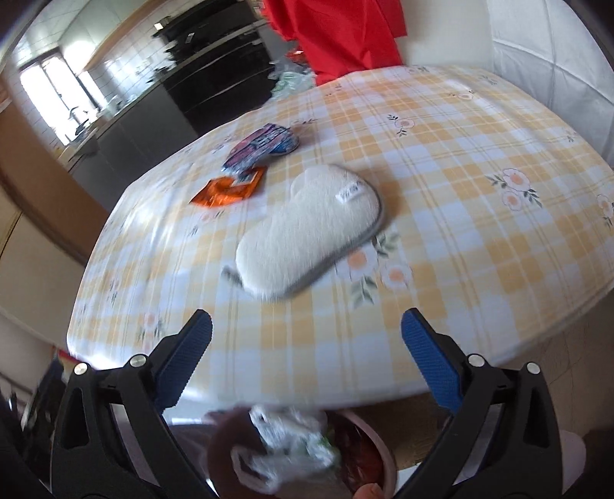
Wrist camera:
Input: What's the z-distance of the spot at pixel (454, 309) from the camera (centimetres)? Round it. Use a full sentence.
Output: From where the picture was taken, the spot at pixel (454, 309) is about 15 cm away.
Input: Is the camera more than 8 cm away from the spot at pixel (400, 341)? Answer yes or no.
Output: Yes
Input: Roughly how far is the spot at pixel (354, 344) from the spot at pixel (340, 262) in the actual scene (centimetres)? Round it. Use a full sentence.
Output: The distance of the spot at pixel (354, 344) from the spot at pixel (340, 262) is about 7 cm.
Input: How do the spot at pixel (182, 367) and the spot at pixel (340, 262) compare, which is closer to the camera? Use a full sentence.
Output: In this photo, of the spot at pixel (182, 367) and the spot at pixel (340, 262), the one closer to the camera is the spot at pixel (182, 367).
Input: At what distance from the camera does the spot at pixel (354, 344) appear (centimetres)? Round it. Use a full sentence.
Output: Measured from the camera, the spot at pixel (354, 344) is 16 cm away.
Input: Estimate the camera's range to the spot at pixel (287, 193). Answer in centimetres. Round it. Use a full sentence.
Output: From the viewpoint of this photo, the spot at pixel (287, 193) is 28 cm away.
